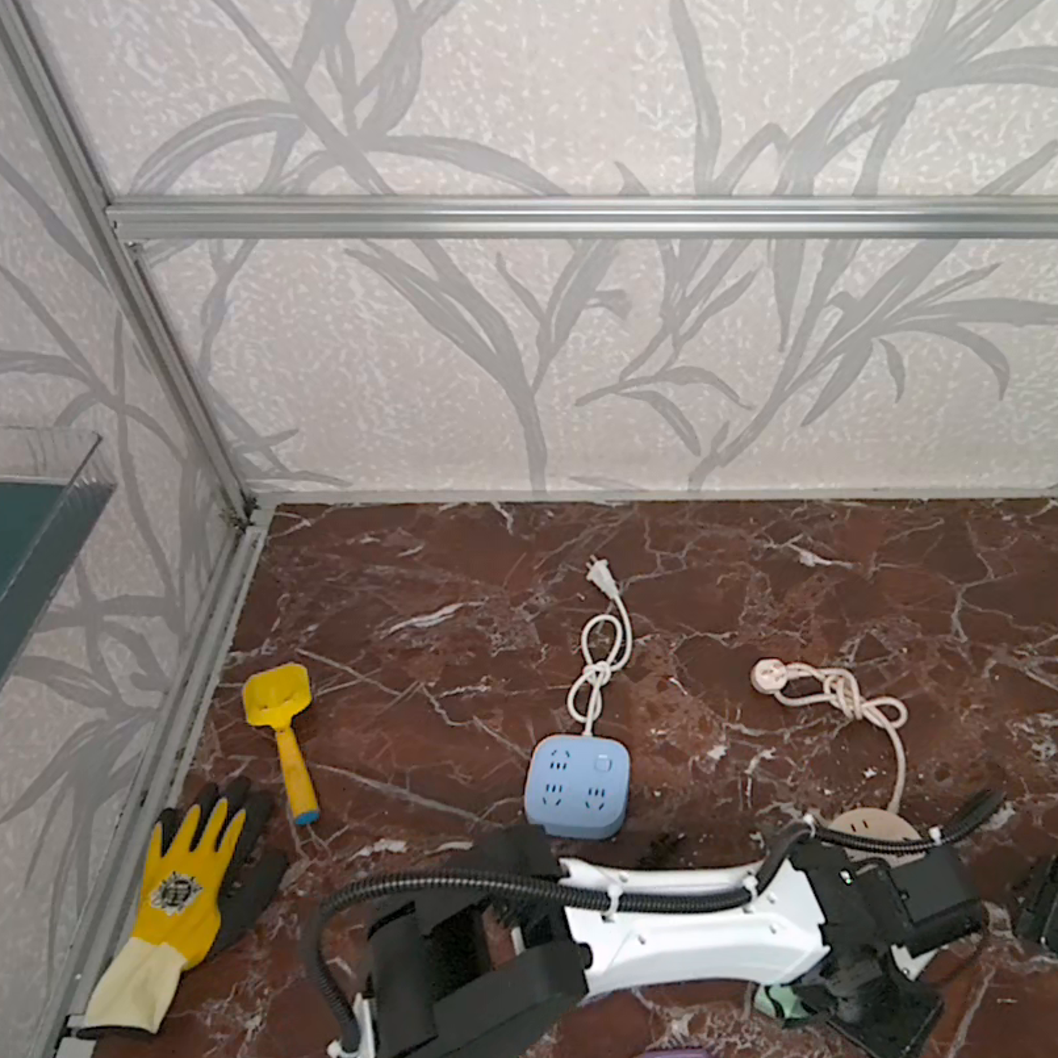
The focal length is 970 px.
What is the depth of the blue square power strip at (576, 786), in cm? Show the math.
Edges: (522, 786), (631, 786)
Actual size: about 10.8 cm
Apparent size = 631 - 522 = 109 px
Distance = focal length * actual size / apparent size = 970 * 10.8 / 109 = 96.1 cm
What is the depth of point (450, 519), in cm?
122.7
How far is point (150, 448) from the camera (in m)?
1.087
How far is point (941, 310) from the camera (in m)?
1.083
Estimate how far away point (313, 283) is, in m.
1.045
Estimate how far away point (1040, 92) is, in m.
0.903
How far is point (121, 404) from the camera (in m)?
1.035
